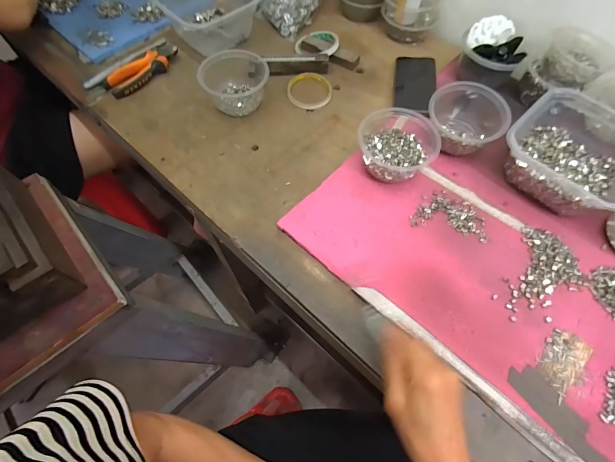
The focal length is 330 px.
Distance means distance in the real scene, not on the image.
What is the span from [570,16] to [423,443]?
0.68 metres

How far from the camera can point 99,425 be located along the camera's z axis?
25.5cm

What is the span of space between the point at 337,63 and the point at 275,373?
0.89 meters

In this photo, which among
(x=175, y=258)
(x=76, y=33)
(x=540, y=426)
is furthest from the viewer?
(x=175, y=258)

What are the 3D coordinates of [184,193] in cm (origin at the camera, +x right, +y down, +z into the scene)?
(-18.9, -5.7, 50.0)

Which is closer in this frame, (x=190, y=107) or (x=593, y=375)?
(x=593, y=375)

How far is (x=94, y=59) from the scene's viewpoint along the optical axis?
615 mm

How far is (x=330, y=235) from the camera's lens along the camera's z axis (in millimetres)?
460

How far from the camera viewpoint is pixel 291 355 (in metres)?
1.05

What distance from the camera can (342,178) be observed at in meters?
0.50

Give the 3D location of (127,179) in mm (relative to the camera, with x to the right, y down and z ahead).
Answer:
(-641, -183, 1163)

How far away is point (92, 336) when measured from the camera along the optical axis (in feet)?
1.56

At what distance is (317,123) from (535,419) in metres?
0.51

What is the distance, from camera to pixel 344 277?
433mm

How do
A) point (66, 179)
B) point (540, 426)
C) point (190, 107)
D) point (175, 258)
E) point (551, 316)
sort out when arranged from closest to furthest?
point (540, 426) < point (551, 316) < point (190, 107) < point (66, 179) < point (175, 258)

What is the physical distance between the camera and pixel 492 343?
39.3 cm

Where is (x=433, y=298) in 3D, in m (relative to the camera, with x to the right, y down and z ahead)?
(0.162, 0.087, 0.420)

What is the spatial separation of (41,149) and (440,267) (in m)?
0.90

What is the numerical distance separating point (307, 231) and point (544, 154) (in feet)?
1.29

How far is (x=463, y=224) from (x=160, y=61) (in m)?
0.59

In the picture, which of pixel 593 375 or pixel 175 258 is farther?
pixel 175 258

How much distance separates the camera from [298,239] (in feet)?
1.51

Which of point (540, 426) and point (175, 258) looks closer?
point (540, 426)
